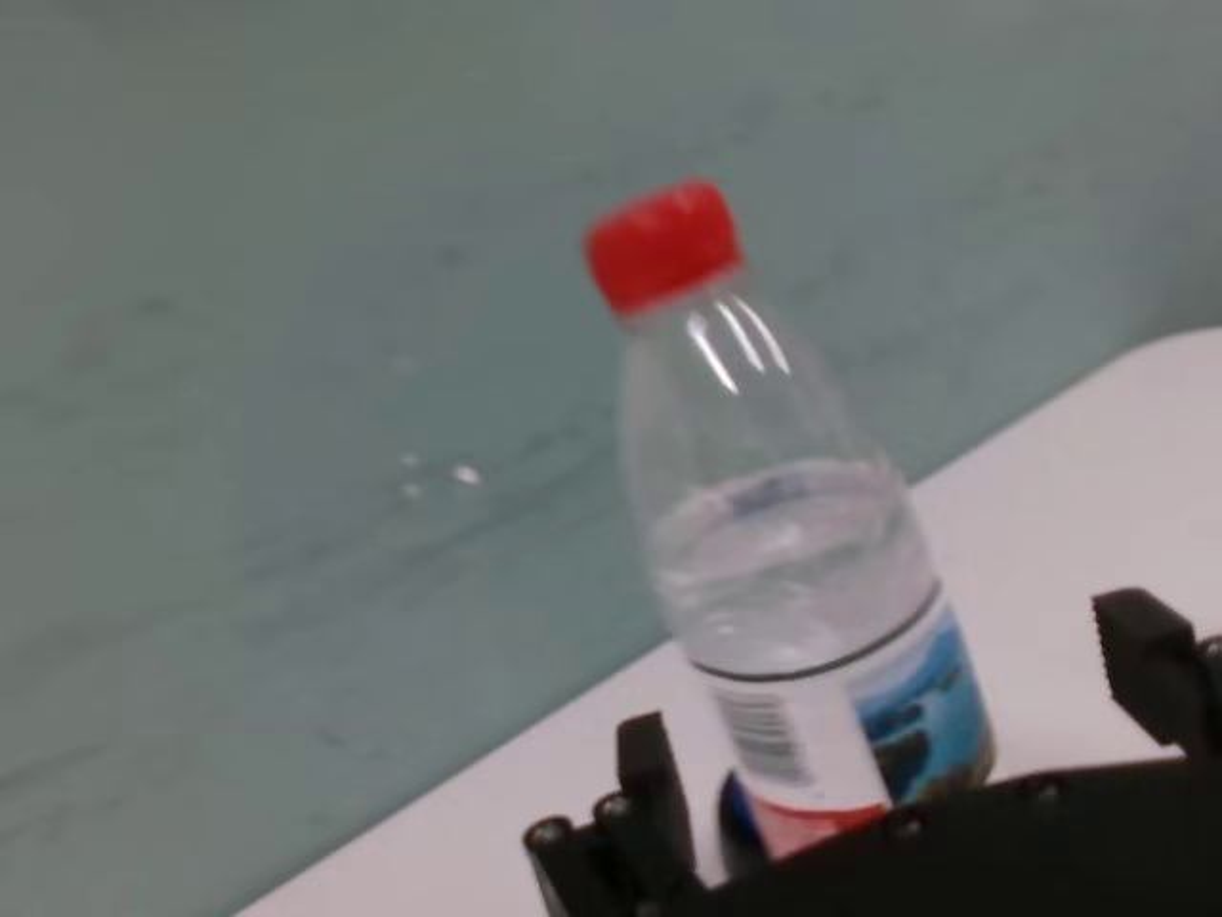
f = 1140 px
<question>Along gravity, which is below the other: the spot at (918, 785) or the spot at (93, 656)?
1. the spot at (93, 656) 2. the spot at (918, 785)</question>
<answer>2</answer>
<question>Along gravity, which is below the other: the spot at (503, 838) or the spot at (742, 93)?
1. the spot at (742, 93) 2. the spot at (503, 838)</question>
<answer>2</answer>
